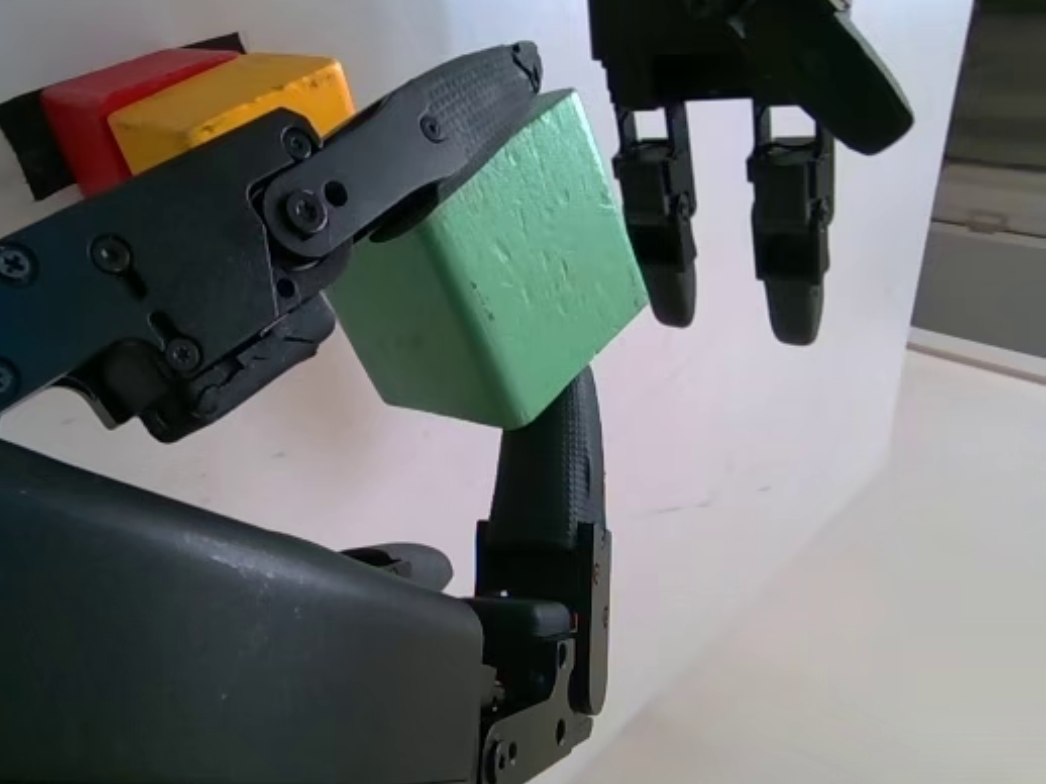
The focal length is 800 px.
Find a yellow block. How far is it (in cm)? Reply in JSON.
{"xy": [164, 126], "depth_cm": 18.6}
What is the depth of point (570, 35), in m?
0.368
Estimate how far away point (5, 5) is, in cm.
22.7
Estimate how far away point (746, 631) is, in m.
0.792
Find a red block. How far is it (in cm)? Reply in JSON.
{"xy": [79, 106], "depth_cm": 21.9}
